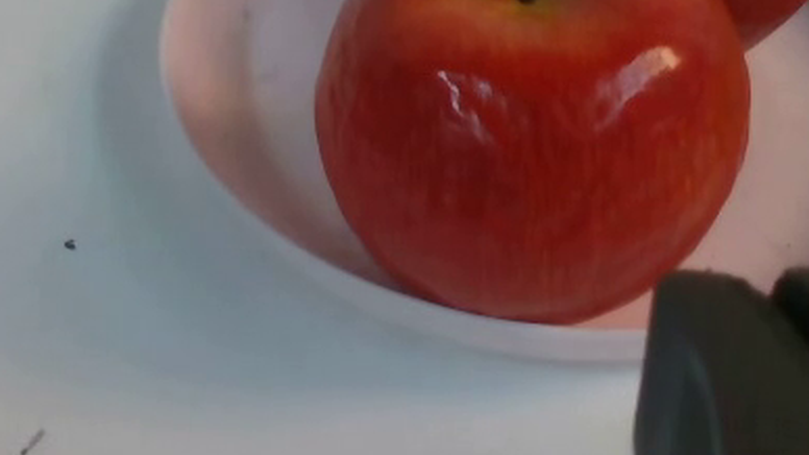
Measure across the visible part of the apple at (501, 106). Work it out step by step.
True size: about 7.9 cm
Edges: (317, 76), (743, 147)
Apparent size = sqrt((743 - 317)^2 + (147 - 76)^2) = 432 px
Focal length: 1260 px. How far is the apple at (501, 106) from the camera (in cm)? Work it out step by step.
Depth = focal length * true size / apparent size = 1260 * 7.9 / 432 = 23.0 cm
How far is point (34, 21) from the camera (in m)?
0.344
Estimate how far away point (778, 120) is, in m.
0.305
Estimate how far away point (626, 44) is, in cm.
21.7
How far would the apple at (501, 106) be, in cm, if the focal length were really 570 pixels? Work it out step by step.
Depth = focal length * true size / apparent size = 570 * 7.9 / 432 = 10.4 cm
